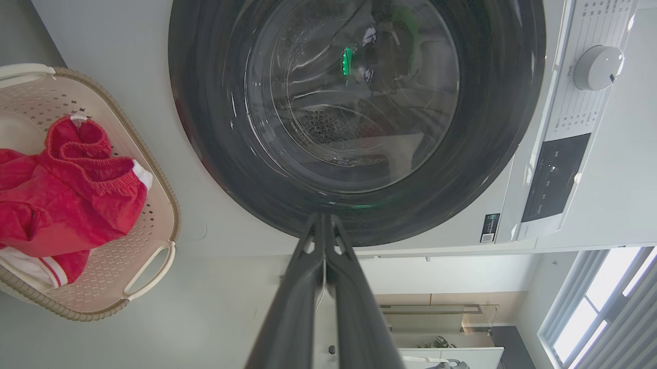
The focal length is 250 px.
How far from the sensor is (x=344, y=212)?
1.356 feet
